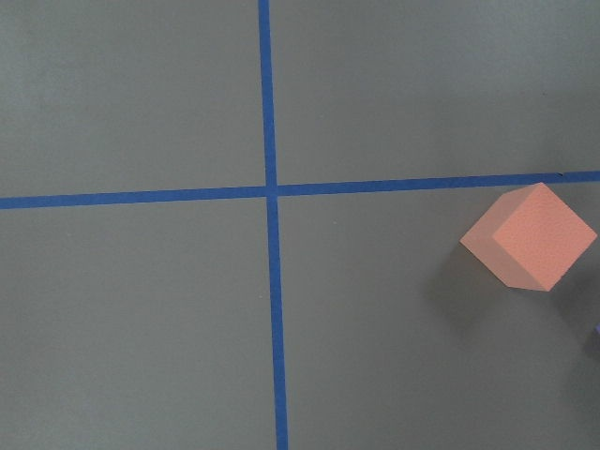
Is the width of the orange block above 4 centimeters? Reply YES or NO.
YES
